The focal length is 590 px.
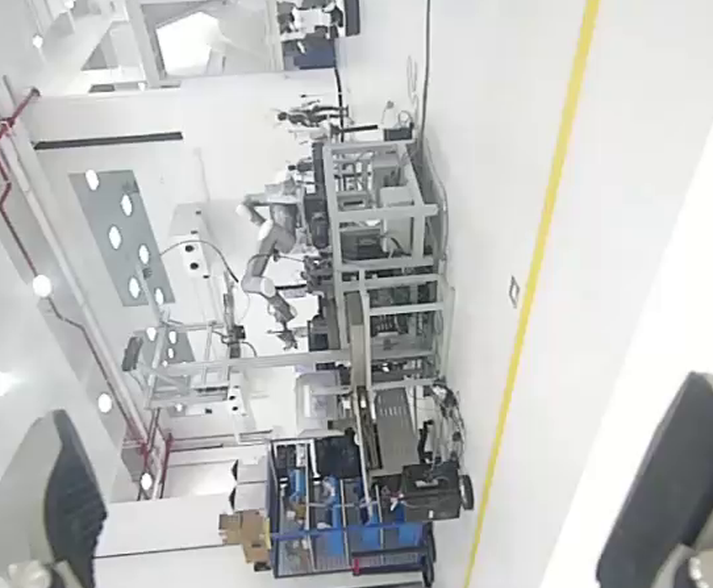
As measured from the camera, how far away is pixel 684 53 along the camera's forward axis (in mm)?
1551

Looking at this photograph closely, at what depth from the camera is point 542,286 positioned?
2535mm

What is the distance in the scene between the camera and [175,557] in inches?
224.02

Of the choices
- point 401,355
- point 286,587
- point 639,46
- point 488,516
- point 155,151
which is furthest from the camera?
point 155,151

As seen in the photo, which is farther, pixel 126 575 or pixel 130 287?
pixel 130 287

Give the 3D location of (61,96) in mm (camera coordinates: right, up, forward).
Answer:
(-2986, 1918, 6249)

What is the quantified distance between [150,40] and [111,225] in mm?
1909

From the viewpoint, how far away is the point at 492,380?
3282 mm

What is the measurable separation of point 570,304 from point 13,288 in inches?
219.70

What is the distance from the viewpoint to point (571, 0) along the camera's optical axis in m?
2.17

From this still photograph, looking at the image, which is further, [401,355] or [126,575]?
[126,575]

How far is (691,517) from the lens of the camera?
79 mm

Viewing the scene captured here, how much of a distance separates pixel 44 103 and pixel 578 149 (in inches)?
230.59

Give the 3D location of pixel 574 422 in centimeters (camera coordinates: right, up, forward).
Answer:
(83.9, -51.4, 221.0)

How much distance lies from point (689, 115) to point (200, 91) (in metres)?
5.53

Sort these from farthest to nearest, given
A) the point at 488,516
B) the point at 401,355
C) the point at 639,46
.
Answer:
the point at 401,355, the point at 488,516, the point at 639,46

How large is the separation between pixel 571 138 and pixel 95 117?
548.7 centimetres

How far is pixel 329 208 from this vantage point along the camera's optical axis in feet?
13.64

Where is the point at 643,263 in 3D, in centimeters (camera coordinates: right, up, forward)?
(83.4, 7.1, 172.5)

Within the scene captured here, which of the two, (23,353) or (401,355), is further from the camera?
(23,353)

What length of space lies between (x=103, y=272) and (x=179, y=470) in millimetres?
2402

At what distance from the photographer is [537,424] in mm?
2612

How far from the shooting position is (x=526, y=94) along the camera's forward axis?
8.603ft
